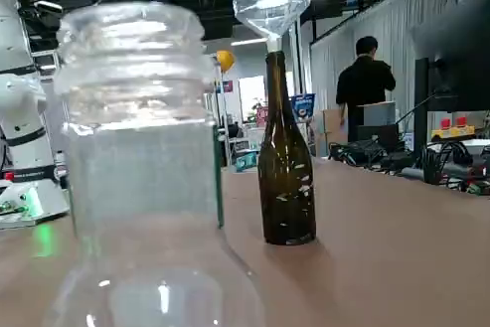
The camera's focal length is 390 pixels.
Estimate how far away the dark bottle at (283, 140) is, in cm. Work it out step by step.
Real size: about 29.3 cm
Opposite edges: (278, 51), (289, 244)
Apparent size = sqrt((289 - 278)^2 + (244 - 51)^2) = 193 px
Depth = focal length * real size / apparent size = 390 * 29.3 / 193 = 59.2 cm
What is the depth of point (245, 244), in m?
0.65
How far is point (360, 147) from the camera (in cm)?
139.3
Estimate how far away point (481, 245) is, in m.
0.51
